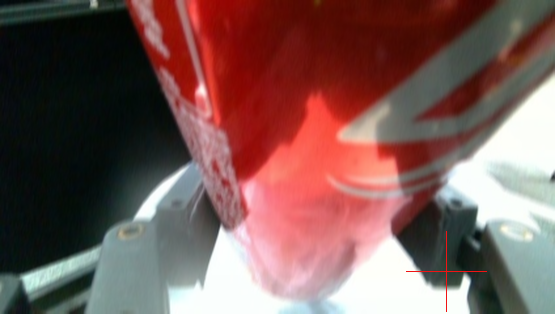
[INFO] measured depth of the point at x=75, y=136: 0.93 metres
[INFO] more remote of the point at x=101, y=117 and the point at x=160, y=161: The point at x=160, y=161
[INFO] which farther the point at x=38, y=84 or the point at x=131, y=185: The point at x=131, y=185
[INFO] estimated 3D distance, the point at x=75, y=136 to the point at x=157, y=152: 0.26 metres
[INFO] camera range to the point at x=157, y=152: 1.08 metres
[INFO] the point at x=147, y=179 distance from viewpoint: 1.11 metres
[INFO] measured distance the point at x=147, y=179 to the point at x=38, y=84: 0.46 metres
